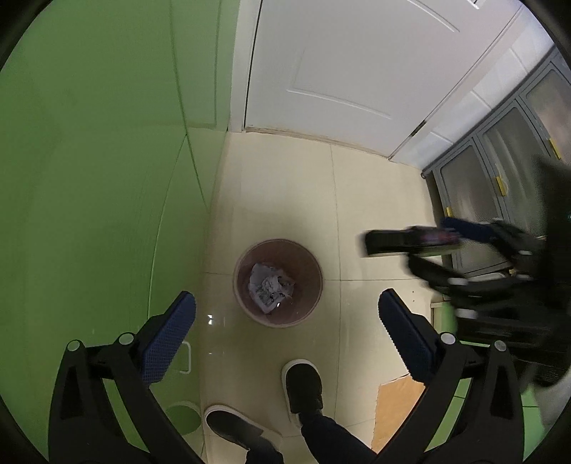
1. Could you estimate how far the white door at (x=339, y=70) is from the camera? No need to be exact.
22 in.
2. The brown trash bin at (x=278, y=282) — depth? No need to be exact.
25 in.
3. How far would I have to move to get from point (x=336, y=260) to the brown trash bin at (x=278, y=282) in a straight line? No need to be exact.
9 in.
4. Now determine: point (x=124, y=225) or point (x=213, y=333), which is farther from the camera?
Point (x=213, y=333).
